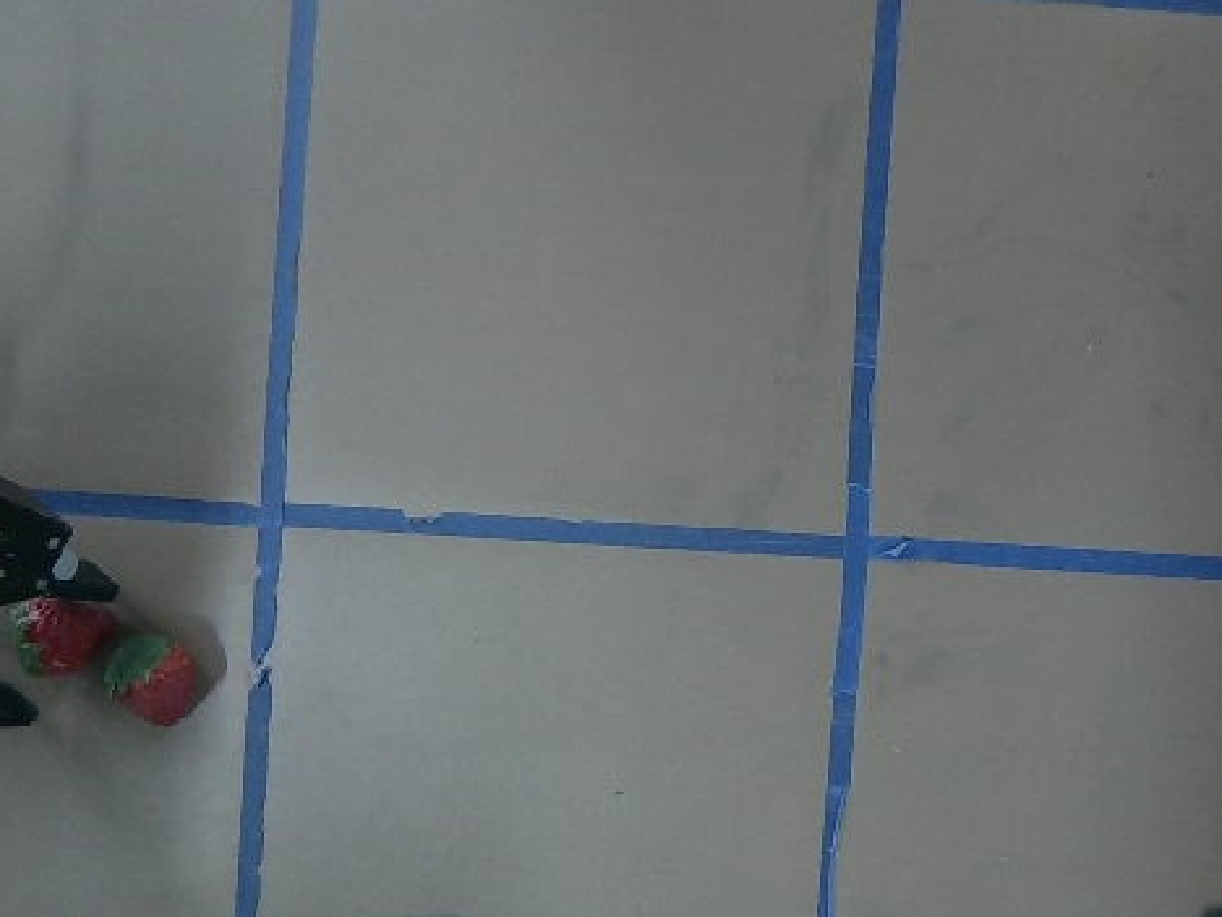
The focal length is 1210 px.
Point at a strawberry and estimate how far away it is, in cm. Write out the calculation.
Pixel: (58, 633)
Edge pixels: (63, 602), (63, 672)
Span in the image = 672 - 602 = 70 px
Real span: about 2.8 cm
Depth = focal length * real span / span in the image = 1210 * 2.8 / 70 = 48.4 cm
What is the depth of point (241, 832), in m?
0.501
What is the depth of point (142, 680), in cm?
47.1
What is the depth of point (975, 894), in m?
0.509
